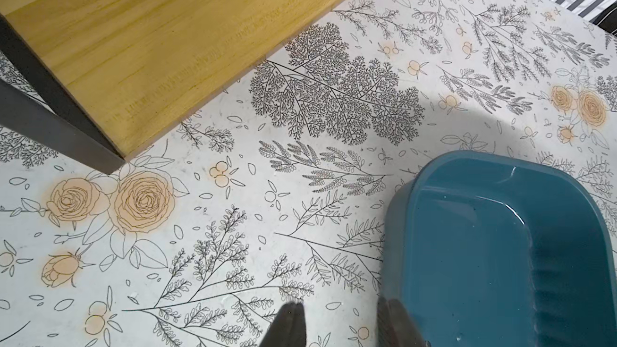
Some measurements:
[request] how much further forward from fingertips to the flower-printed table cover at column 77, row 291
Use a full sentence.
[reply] Along the gripper's pointing direction, the flower-printed table cover at column 77, row 291 lies ahead of the fingertips by 70 mm.
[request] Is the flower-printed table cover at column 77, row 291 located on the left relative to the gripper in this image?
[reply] Yes
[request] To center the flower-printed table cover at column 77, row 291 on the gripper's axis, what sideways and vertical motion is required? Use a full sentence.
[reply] It's 157 mm left and 81 mm down in the gripper's frame.
